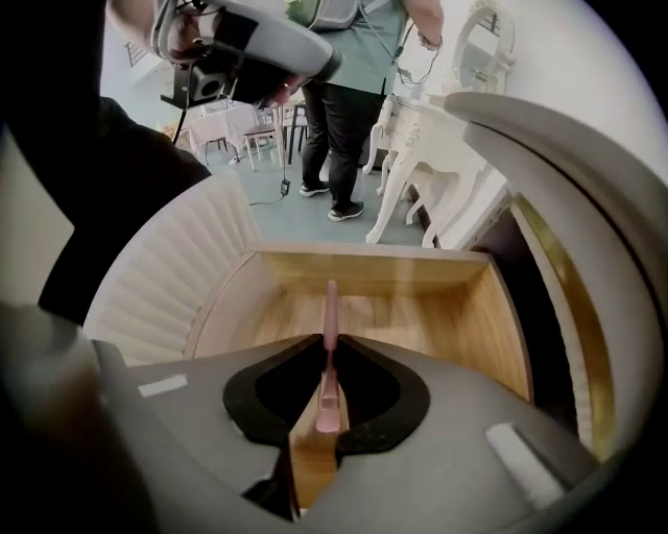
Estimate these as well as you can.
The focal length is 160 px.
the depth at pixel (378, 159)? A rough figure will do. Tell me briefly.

The depth is 1.5 m.

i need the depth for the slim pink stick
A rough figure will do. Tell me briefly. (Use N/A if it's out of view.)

Roughly 0.1 m.

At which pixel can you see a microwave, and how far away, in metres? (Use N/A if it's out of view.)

N/A

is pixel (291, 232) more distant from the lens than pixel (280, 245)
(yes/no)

Yes

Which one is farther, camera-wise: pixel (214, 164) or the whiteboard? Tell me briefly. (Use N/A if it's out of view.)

N/A

